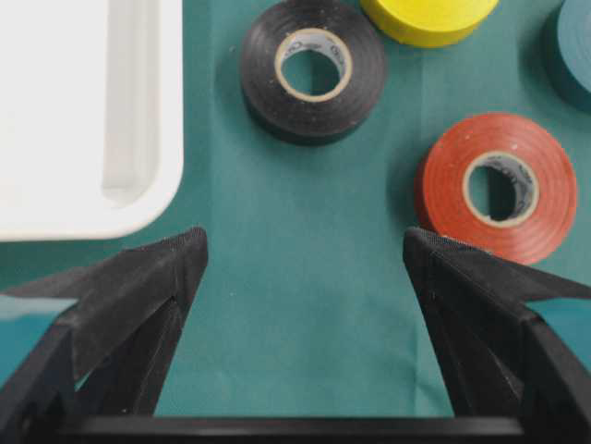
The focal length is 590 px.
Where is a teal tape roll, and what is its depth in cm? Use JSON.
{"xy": [567, 45], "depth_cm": 29.2}
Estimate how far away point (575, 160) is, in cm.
30.1
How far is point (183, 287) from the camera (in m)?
0.149
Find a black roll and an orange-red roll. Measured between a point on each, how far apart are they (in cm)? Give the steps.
Black roll: at (325, 27), depth ≈ 28.2 cm
Orange-red roll: at (503, 142), depth ≈ 27.9 cm
Difference in the image plane ≈ 10.1 cm
Depth difference = 28.2 - 27.9 = 0.3 cm
Distance = sqrt(difference in the image plane^2 + depth difference^2) = sqrt(10.1^2 + 0.3^2) = 10.1 cm
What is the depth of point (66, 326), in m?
0.093
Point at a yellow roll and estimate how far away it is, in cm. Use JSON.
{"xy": [423, 23], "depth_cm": 28.6}
